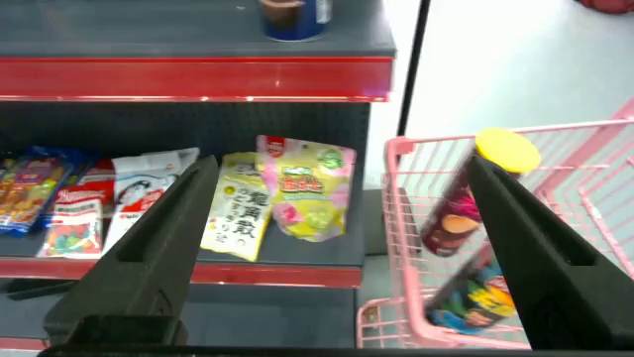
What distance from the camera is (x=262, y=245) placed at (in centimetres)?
64.1

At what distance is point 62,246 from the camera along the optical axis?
0.648 m

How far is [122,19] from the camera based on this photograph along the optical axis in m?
0.363

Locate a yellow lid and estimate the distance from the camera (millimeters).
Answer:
(508, 150), 371 millimeters

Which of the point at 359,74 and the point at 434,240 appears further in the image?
the point at 434,240

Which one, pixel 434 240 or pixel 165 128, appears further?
pixel 165 128

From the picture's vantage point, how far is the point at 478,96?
1.945 metres

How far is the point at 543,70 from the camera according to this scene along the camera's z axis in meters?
2.094

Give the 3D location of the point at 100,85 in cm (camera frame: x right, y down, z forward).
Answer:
(-20.7, -9.0, 31.1)

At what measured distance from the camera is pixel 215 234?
2.084ft

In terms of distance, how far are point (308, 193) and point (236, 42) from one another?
12.59 inches

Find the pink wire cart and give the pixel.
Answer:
(435,144)

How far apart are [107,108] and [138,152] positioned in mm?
131

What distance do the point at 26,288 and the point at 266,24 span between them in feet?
3.902

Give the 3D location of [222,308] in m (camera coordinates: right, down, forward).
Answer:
(-0.274, 0.383, 0.957)

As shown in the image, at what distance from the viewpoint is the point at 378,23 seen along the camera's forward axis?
0.327 m

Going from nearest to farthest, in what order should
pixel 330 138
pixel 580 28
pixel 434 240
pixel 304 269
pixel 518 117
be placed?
pixel 434 240
pixel 304 269
pixel 330 138
pixel 518 117
pixel 580 28

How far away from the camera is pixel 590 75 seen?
81.01 inches

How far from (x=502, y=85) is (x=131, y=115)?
2.079m
